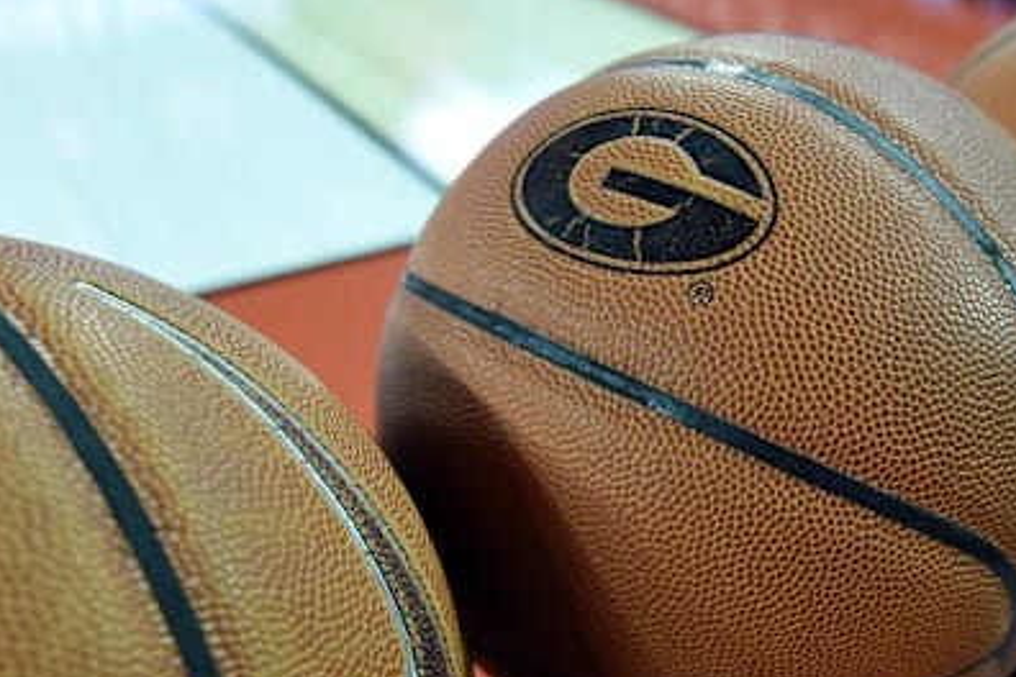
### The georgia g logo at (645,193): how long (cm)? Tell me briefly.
Probably 8 cm.

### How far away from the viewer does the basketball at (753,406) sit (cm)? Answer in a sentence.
It's 40 cm away.

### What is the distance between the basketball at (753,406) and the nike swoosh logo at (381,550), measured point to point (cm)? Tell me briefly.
Roughly 11 cm in a straight line.

